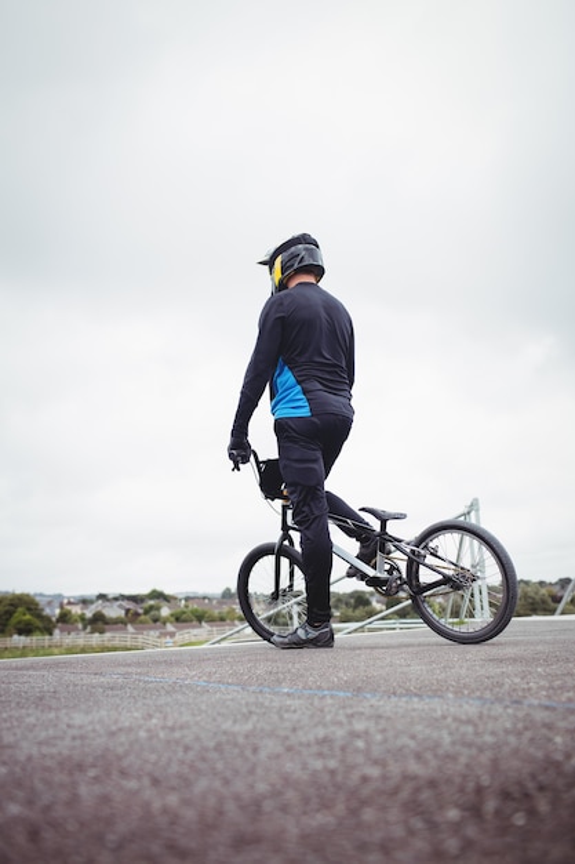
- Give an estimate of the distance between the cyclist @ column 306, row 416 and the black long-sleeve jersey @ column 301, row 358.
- Approximately 0.28 metres
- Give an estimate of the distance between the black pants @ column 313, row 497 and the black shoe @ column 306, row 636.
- Approximately 0.61 metres
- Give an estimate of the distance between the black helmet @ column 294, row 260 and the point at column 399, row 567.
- Approximately 1.51 metres
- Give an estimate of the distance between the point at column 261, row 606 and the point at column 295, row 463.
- Approximately 1.06 metres
